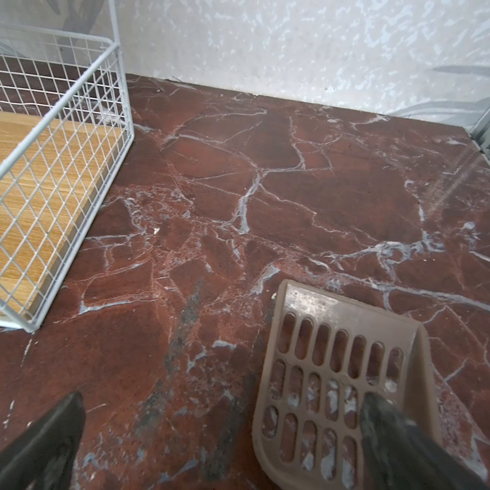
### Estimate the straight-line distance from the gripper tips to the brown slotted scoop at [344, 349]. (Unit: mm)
109

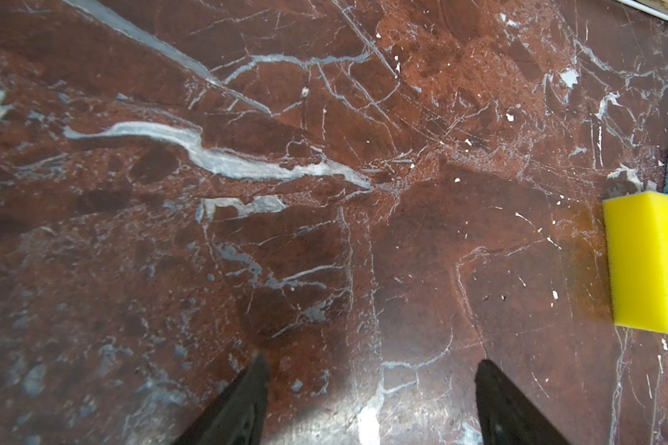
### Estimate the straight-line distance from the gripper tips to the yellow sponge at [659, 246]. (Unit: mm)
215

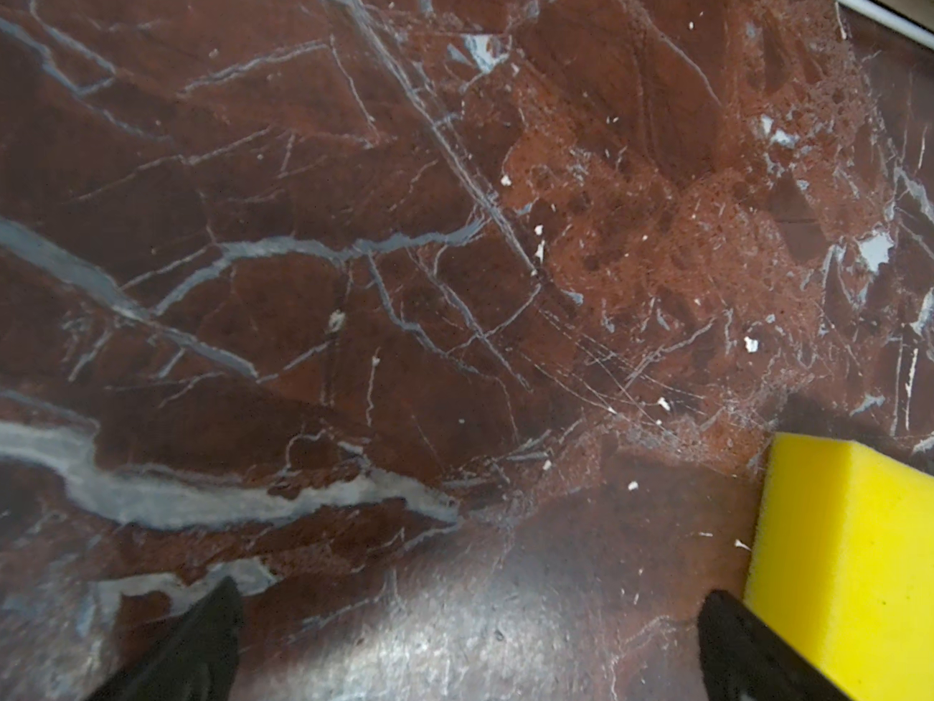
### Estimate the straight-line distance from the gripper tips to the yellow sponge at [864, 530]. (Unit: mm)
132

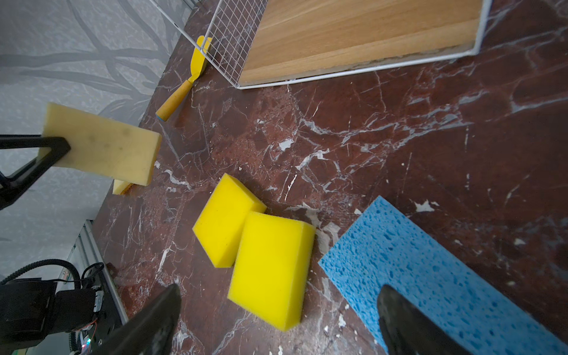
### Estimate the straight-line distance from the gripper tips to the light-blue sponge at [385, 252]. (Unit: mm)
102

